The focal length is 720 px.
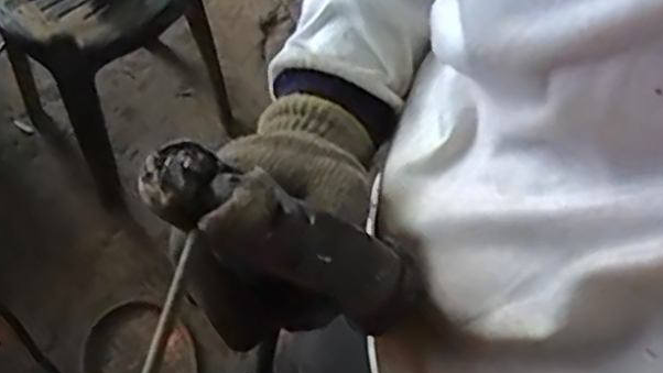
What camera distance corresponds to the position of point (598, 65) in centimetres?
22.0

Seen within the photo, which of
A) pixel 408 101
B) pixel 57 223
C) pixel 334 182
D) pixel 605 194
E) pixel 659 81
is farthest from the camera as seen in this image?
pixel 57 223

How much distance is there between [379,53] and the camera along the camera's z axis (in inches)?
15.39

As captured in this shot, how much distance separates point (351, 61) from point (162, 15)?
2.540 feet

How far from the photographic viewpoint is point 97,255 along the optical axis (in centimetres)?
130.7

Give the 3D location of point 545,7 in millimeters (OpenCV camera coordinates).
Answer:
(63, -53, 225)

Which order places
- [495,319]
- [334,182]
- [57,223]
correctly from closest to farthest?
[495,319], [334,182], [57,223]

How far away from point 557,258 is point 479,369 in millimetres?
59

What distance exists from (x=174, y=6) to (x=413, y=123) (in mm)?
815

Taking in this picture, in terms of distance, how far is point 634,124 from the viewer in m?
0.225

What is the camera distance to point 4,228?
4.331ft

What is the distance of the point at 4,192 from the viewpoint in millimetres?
1369

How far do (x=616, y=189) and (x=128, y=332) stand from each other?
113.7 cm

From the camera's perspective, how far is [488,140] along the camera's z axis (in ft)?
1.071

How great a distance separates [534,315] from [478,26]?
10.6 cm

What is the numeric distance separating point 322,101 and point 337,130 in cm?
1.7

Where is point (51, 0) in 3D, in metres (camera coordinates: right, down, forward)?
(-0.432, -0.288, 1.060)

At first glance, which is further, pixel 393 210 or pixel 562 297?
pixel 393 210

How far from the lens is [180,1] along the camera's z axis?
1.102 meters

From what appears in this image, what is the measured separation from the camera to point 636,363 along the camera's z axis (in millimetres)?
253

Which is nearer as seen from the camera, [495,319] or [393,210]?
[495,319]

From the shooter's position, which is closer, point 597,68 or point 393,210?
point 597,68

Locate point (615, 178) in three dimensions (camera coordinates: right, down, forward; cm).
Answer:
(8.9, -0.2, 24.5)
